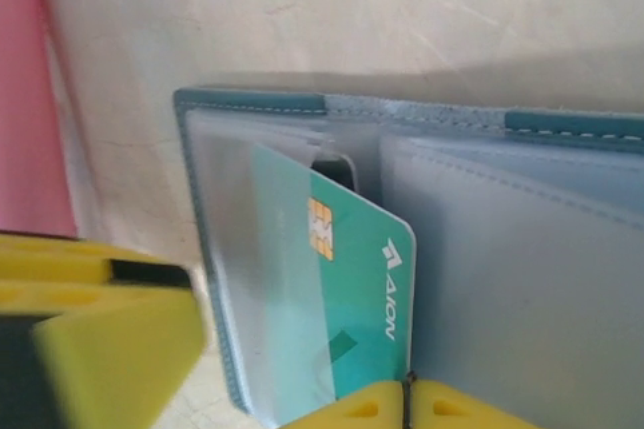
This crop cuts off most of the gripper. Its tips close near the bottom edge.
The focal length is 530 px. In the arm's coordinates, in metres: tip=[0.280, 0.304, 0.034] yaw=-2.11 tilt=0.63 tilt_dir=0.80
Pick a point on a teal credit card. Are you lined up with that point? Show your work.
Teal credit card: pixel (345, 292)
Going straight down, the gripper lands at: (454, 366)
Offset right in the picture ≈ -0.020 m
Offset up in the picture ≈ 0.015 m
Picture right, in the arm's axes = (cos(yaw), sin(yaw)) = (cos(-2.11), sin(-2.11)) = (-0.513, -0.858)
Picture up, in the arm's axes = (-sin(yaw), cos(yaw)) = (0.858, -0.513)
Move = offset right × picture right + offset up × picture up = -0.020 × (-0.513, -0.858) + 0.015 × (0.858, -0.513) = (0.023, 0.009) m
Goal = tip + move = (0.280, 0.304) + (0.023, 0.009) = (0.303, 0.313) m
Length of the move = √(0.023² + 0.009²) = 0.025 m
Lined up (within 0.02 m)? 0.025 ≥ 0.02, so no
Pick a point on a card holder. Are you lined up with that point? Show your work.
Card holder: pixel (579, 292)
Going straight down, the gripper lands at: (454, 366)
Offset right in the picture ≈ 0.023 m
Offset up in the picture ≈ 0.024 m
Picture right, in the arm's axes = (cos(yaw), sin(yaw)) = (cos(-2.11), sin(-2.11)) = (-0.513, -0.858)
Picture up, in the arm's axes = (-sin(yaw), cos(yaw)) = (0.858, -0.513)
Move = offset right × picture right + offset up × picture up = 0.023 × (-0.513, -0.858) + 0.024 × (0.858, -0.513) = (0.009, -0.032) m
Goal = tip + move = (0.280, 0.304) + (0.009, -0.032) = (0.289, 0.272) m
Length of the move = √(0.009² + (-0.032)²) = 0.033 m
Lined up (within 0.02 m)? 0.033 ≥ 0.02, so no
